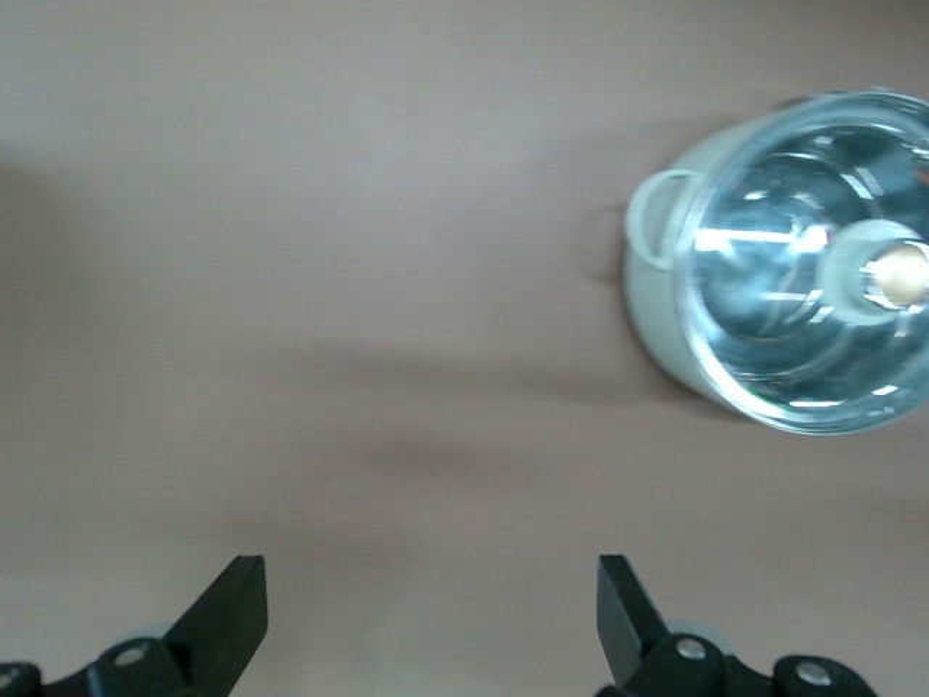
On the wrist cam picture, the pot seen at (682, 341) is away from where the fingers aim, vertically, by 5.0 cm up.
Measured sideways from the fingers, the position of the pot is 16.7 cm right.
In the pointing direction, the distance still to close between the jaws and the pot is 25.4 cm.
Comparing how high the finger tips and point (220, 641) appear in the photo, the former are higher.
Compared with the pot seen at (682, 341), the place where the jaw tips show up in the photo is lower.
